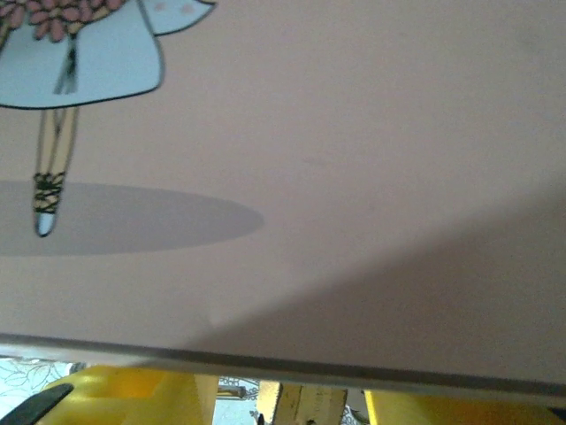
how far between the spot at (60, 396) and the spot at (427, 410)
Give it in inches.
~2.5 in
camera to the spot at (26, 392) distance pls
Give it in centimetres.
~14.6 cm
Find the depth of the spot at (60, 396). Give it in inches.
~2.3 in
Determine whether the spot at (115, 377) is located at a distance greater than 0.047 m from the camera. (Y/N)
Y
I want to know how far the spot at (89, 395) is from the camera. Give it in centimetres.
~6.0 cm
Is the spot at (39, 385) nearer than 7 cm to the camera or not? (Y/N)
N
